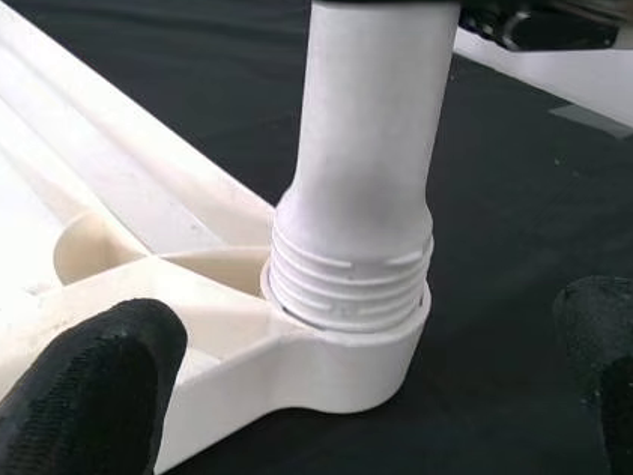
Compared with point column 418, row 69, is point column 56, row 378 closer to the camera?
yes
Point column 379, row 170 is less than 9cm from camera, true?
no
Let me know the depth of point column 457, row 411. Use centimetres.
19.5cm
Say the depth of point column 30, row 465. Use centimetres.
6.1cm
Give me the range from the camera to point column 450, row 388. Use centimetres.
20.2cm
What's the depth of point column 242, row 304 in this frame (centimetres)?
17.2cm
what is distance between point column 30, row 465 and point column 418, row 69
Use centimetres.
11.0cm
